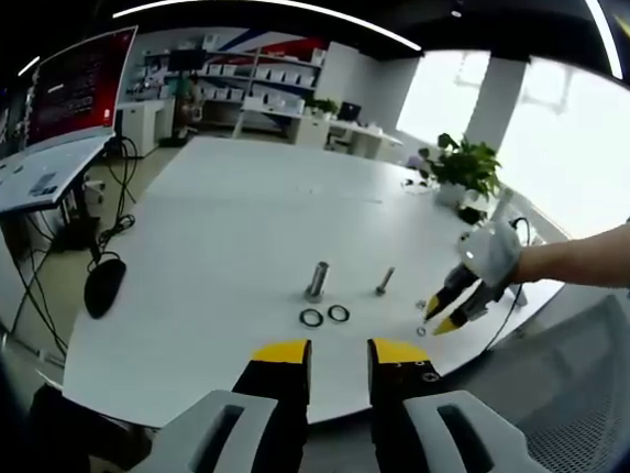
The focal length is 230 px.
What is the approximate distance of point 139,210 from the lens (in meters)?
0.434

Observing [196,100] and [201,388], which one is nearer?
[201,388]

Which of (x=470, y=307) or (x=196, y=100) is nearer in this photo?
(x=470, y=307)

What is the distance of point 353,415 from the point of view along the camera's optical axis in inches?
8.52

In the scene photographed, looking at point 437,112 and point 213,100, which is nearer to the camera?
point 437,112

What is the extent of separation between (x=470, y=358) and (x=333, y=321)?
0.255 m

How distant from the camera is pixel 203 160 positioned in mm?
756

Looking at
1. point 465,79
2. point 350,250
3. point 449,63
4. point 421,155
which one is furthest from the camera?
point 449,63

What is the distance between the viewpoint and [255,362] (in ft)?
0.273

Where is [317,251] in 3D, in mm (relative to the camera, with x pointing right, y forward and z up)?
(4, 468, -30)

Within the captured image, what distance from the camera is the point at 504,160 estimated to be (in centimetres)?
189.9

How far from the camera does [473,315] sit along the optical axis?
264 mm

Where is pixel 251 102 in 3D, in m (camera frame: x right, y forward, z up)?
(-0.855, 2.562, 1.702)

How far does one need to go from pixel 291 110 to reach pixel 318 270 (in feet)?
10.646

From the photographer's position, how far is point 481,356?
29.9 centimetres

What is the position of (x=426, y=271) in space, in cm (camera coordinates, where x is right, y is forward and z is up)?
(25.6, 49.2, -8.1)

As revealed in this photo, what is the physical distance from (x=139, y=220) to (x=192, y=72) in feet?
18.270

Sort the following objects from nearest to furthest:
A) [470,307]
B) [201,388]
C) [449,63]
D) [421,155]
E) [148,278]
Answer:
1. [201,388]
2. [470,307]
3. [148,278]
4. [421,155]
5. [449,63]

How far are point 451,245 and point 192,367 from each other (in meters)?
0.719

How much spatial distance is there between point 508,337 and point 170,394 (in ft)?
2.009

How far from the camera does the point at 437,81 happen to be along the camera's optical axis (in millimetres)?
2902

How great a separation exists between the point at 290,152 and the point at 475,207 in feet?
3.120

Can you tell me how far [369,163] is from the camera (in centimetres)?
123.4
